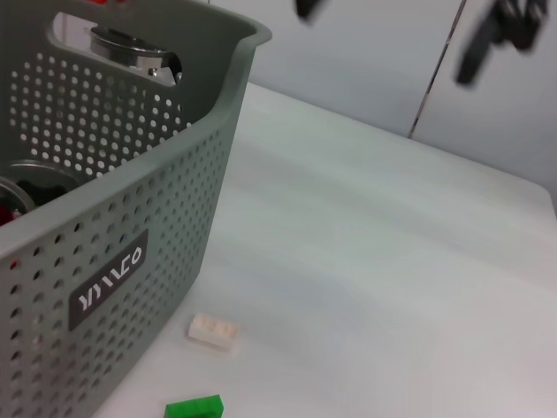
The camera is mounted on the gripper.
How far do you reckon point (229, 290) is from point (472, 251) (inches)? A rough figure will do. 11 in
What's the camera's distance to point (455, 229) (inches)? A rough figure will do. 24 in
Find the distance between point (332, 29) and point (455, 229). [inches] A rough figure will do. 15 in
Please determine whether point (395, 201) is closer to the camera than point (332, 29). yep
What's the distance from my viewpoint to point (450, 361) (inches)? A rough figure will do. 16 in
